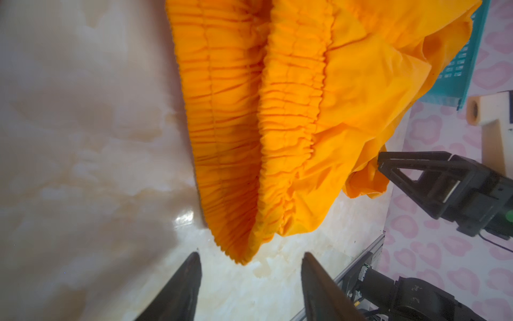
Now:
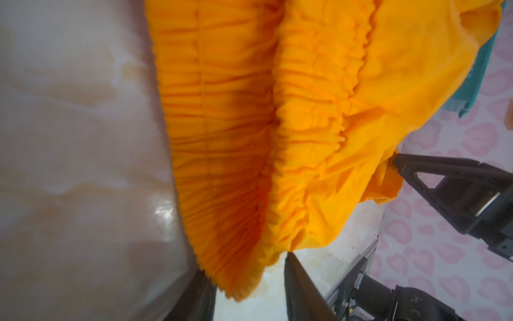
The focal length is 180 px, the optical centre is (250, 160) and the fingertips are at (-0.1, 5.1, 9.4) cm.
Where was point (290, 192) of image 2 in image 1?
[272, 188]
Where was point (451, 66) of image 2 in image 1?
[393, 92]
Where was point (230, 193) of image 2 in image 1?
[235, 192]
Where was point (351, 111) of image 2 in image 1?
[317, 130]
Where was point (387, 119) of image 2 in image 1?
[347, 133]
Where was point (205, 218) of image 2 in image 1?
[219, 210]
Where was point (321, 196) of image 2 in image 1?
[303, 191]
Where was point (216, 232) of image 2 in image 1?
[227, 220]
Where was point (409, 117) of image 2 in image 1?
[367, 129]
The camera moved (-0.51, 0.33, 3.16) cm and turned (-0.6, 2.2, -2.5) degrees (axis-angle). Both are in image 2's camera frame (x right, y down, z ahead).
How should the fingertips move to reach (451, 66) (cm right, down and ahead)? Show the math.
Match in image 1: (393, 92)
Lens distortion: small
Corrected for the turn = (393, 92) rotated by (0.6, -2.2, 2.5) degrees = (385, 98)
Shift in x = 385 − 451 = -66 px
Pixels from centre = 385 − 250 = 135 px
Depth = (focal length × move right − pixels from centre × move ahead) ÷ shift = (180 × (-0.51) − 135 × 3.16) ÷ (-66) = (-91.8 − 426.6) ÷ (-66) = -518.4 ÷ (-66) = 7.9 cm
Right of the camera ≈ 8.8 cm
Down from the camera ≈ -3.9 cm
From the fingertips = (right, down, depth) − fingertips = (8.8, -3.9, 7.9) − (-0.1, 5.1, 9.4) = (8.9, -9.0, -1.5) cm
Between the fingers? no
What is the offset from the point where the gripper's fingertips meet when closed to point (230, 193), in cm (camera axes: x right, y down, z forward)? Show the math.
Match in image 1: (235, 192)
Lens distortion: small
Corrected for the turn = (235, 192) rotated by (0.6, -2.2, 2.5) degrees = (227, 189)
Shift in y = 189 − 193 = -4 px, too small to triangulate
Depth ≈ 7.5 cm
Right of the camera = (x − centre x) × depth ÷ focal length = (230 − 250) × 7.5 ÷ 180 = -0.8 cm
Down from the camera = (y − centre y) × depth ÷ focal length = (193 − 160) × 7.5 ÷ 180 = 1.4 cm
From the fingertips = (right, down, depth) − fingertips = (-0.8, 1.4, 7.5) − (-0.1, 5.1, 9.4) = (-0.7, -3.7, -1.9) cm
Between the fingers? no
